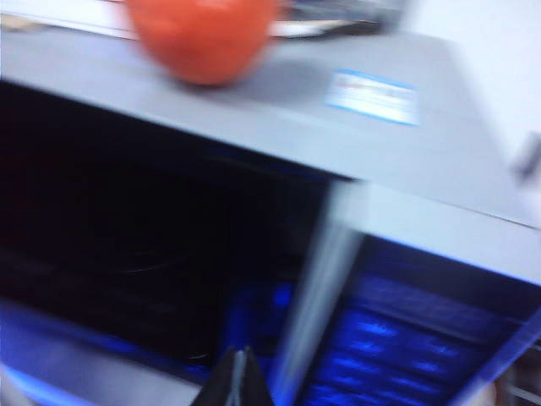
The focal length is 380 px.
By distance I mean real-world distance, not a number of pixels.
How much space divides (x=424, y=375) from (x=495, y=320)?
4.8cm

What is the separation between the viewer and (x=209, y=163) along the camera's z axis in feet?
0.564

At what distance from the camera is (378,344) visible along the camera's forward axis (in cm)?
16.8

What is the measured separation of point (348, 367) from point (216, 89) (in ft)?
0.494

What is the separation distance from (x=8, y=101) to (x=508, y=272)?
8.66 inches

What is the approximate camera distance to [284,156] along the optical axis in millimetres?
160

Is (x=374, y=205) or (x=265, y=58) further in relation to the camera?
(x=265, y=58)

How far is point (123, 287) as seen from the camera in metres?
0.338

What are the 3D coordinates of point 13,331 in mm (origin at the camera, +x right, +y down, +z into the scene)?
(-221, 110, 323)

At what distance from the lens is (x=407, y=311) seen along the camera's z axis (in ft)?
0.492

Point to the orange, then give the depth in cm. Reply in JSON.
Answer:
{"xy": [204, 38], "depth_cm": 15.1}

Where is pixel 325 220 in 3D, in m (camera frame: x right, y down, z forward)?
(0.023, 0.009, 0.176)

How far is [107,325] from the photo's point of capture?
0.311 m

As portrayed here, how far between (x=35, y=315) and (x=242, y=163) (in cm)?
25.3

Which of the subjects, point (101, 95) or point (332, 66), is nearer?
point (101, 95)

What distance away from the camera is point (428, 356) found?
0.162 meters

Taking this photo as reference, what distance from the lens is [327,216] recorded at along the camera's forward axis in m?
0.174

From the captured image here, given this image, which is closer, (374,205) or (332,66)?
(374,205)
